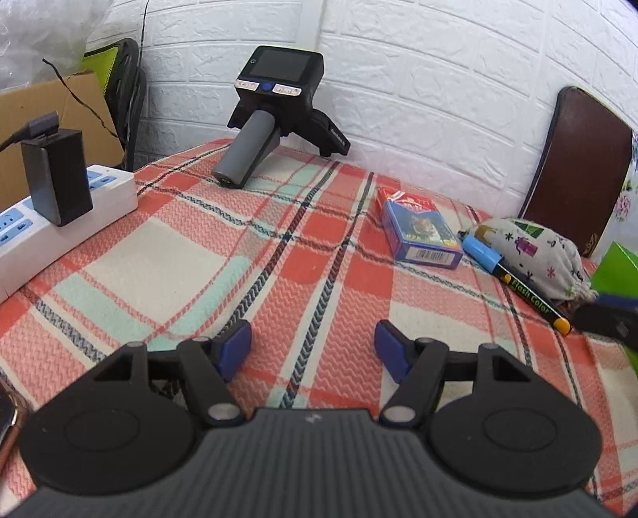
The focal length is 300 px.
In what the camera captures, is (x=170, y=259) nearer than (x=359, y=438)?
No

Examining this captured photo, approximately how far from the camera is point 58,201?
12.4 centimetres

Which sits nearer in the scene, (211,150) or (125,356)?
(125,356)

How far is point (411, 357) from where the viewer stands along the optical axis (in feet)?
0.337

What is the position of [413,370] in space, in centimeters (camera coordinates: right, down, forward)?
(2.9, 3.3, 7.8)

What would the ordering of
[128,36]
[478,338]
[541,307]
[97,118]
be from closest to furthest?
[478,338]
[541,307]
[97,118]
[128,36]

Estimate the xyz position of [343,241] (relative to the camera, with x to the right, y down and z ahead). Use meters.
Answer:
(0.025, -0.012, 0.223)

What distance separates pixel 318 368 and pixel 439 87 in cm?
38.5

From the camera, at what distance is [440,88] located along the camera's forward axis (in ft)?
1.084

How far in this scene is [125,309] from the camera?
139mm

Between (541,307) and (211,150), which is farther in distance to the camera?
(211,150)

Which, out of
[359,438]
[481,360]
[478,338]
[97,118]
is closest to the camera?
[359,438]

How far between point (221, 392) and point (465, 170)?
16.87 inches

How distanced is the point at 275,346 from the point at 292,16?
1.413ft

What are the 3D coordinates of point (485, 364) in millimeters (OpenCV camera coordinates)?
(51, 32, 72)

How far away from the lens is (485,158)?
1.178 ft

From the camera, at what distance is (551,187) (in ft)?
1.070

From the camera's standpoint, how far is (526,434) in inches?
1.61

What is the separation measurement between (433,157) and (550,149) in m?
0.189

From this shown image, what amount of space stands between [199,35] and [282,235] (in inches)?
16.20

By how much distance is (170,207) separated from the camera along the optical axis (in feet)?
0.743

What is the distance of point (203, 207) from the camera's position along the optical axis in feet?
0.776

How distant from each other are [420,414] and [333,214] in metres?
0.214
